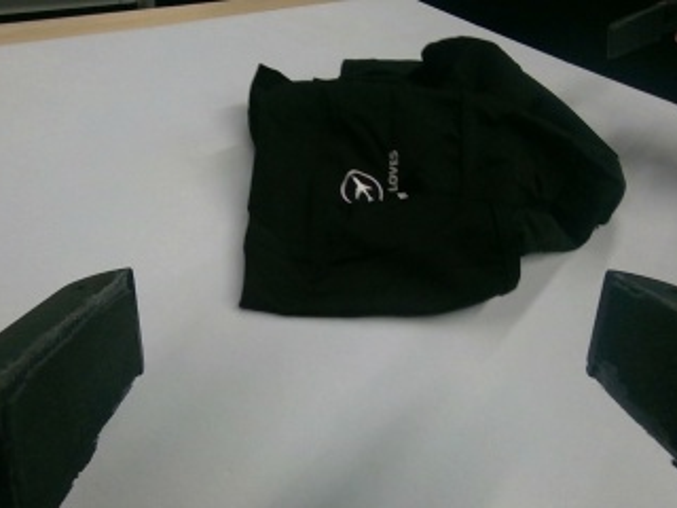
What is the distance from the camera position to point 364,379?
0.19m

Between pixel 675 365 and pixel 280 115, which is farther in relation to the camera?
pixel 280 115

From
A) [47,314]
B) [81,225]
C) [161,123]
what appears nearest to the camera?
[47,314]

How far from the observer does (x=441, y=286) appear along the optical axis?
0.21 metres

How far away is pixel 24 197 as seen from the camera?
0.22 meters

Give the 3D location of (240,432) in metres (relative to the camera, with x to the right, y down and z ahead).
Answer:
(-0.035, 0.063, 0.161)

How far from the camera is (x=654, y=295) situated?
0.254ft

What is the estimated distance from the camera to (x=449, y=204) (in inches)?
8.48

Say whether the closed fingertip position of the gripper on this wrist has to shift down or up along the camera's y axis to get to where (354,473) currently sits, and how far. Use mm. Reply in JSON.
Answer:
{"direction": "down", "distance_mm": 68}

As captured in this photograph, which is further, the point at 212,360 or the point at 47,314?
the point at 212,360

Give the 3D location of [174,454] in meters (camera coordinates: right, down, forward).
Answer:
(-0.055, 0.067, 0.151)

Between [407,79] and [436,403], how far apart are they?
0.746 feet

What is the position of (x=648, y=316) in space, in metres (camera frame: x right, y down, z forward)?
(0.051, 0.010, 0.078)

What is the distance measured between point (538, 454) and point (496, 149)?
0.14 metres

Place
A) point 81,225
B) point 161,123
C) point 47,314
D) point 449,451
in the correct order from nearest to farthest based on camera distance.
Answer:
point 47,314, point 449,451, point 81,225, point 161,123

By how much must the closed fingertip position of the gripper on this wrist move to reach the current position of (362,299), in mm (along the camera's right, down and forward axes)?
(5, 13, 93)

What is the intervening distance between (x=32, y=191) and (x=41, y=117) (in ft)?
0.24

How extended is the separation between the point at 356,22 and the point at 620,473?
490 mm

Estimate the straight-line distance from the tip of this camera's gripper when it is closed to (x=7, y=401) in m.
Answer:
0.08

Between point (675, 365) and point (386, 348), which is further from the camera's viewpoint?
point (386, 348)

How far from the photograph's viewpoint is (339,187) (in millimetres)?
230

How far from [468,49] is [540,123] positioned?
0.06 meters

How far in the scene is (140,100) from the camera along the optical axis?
1.018 ft

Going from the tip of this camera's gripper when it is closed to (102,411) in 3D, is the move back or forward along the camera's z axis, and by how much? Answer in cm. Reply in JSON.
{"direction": "back", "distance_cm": 4.0}

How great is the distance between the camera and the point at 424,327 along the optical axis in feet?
0.70

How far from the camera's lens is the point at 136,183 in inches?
9.72

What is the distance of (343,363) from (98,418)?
0.412ft
